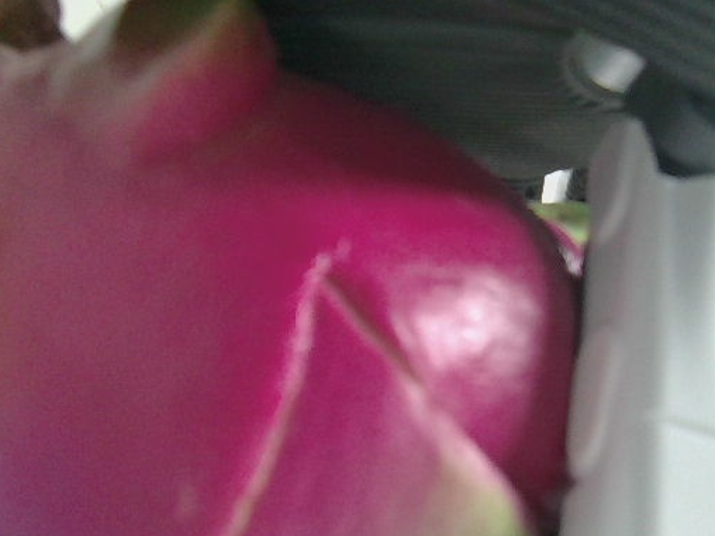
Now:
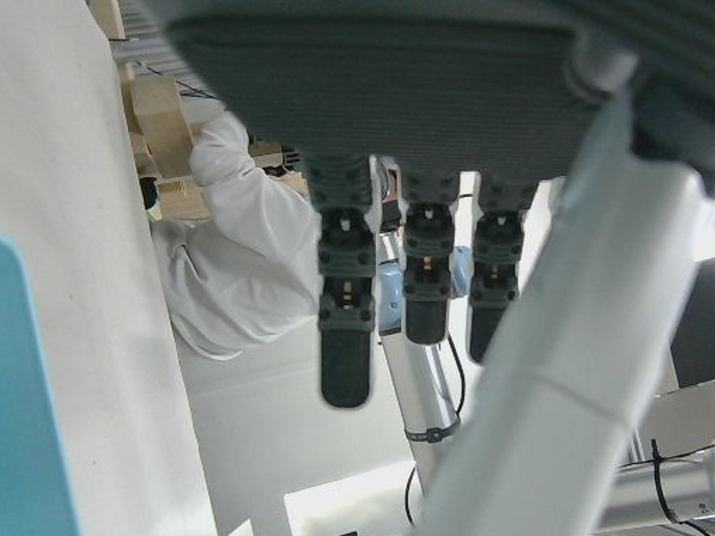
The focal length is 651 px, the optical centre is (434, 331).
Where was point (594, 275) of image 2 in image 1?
moved
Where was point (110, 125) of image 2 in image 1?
out of view
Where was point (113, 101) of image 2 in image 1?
out of view
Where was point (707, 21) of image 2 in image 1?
on the gripper
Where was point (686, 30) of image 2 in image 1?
on the gripper
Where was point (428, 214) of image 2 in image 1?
moved
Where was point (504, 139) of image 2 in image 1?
moved
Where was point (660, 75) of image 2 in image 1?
on the gripper
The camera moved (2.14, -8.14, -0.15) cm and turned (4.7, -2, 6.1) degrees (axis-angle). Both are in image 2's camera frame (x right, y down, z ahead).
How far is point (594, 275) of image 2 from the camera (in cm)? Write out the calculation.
Match in image 1: it moved, so can't triangulate
Depth: about 7.4 cm
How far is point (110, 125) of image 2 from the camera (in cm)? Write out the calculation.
Match in image 1: out of view, so can't triangulate
Depth: about 92.9 cm
